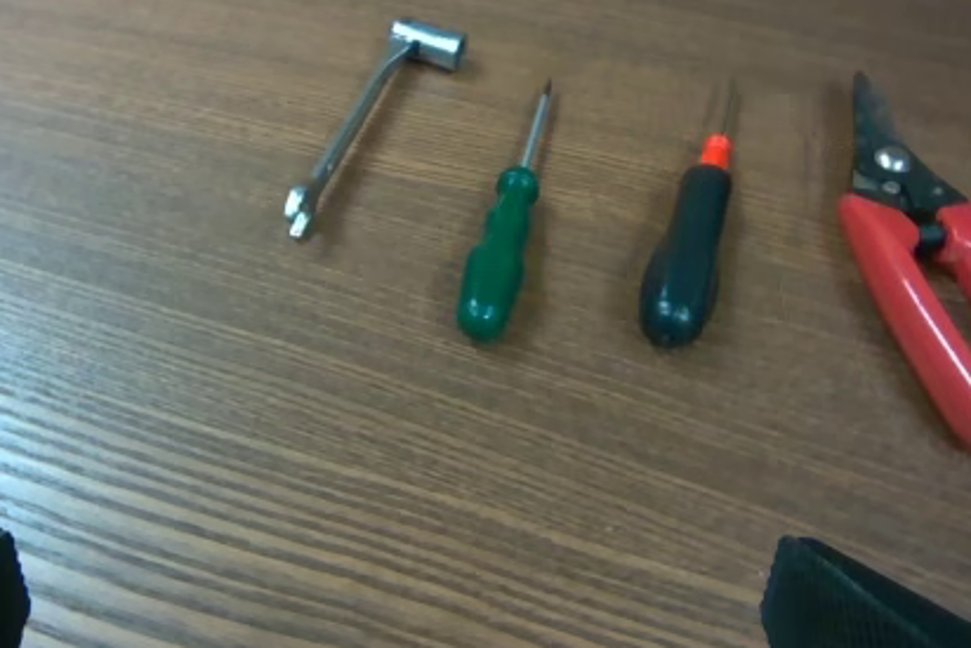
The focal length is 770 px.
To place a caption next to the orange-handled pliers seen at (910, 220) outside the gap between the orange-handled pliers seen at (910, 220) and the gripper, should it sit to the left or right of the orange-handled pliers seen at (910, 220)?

right

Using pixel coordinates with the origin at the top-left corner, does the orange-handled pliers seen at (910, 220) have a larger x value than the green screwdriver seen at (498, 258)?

yes

